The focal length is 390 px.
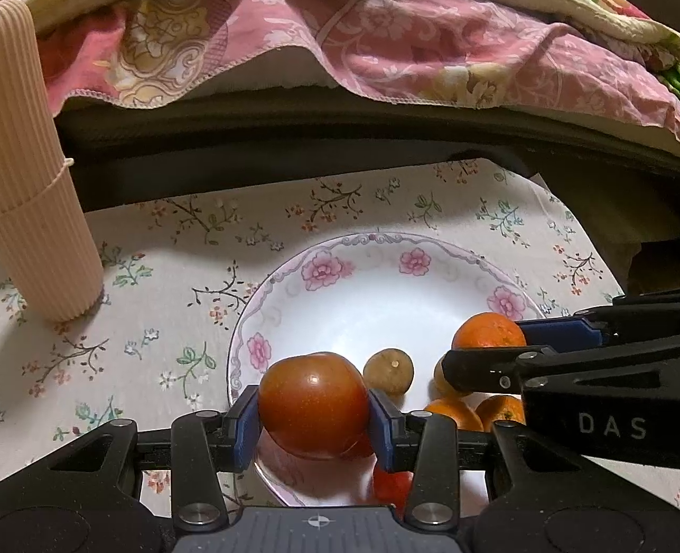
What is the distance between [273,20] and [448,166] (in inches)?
7.18

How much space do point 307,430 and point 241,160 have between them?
0.676 ft

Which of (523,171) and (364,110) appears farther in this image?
(523,171)

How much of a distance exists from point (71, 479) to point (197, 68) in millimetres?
221

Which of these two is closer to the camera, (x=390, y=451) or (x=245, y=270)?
(x=390, y=451)

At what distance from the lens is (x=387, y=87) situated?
24.0 centimetres

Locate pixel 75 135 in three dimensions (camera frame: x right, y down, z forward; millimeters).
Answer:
(-194, -110, 232)

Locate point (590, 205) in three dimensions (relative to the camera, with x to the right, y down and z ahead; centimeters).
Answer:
(32.0, -9.5, 42.5)

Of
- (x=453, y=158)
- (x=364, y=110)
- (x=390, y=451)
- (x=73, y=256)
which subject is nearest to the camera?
(x=390, y=451)

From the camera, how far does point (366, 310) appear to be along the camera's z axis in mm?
226

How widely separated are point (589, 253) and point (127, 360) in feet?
1.186

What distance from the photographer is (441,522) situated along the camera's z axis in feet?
0.177

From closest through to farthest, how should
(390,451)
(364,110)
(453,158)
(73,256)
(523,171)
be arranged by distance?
(390,451) < (73,256) < (364,110) < (453,158) < (523,171)

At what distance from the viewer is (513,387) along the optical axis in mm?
130

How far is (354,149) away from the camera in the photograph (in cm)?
28.4

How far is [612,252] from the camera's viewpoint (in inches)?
26.76

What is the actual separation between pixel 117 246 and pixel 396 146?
219 mm

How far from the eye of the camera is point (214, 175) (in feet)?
0.879

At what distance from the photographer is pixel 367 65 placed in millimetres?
236

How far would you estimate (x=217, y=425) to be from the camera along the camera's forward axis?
103 mm

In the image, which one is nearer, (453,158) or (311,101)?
(311,101)

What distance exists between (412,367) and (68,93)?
240 millimetres

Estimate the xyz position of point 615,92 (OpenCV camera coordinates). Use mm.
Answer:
(293, -199, 309)
